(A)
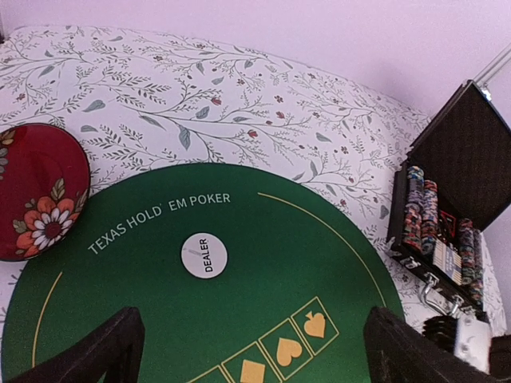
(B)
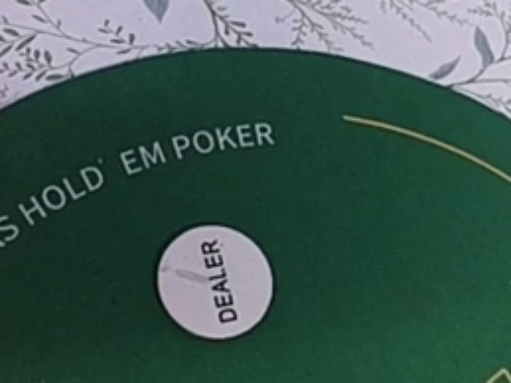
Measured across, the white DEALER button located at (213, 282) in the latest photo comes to 48 millimeters.
